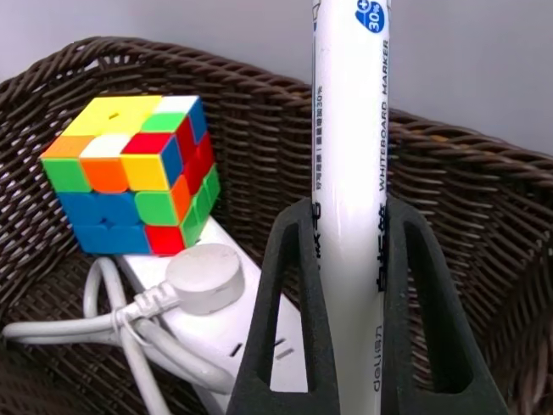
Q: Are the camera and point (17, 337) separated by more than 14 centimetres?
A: Yes.
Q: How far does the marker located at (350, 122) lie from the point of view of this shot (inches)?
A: 4.5
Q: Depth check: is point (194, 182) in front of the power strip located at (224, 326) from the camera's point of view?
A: No.
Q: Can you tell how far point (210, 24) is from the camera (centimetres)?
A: 29.8
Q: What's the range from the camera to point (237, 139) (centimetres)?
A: 30.0
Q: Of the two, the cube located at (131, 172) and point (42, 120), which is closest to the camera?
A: cube located at (131, 172)
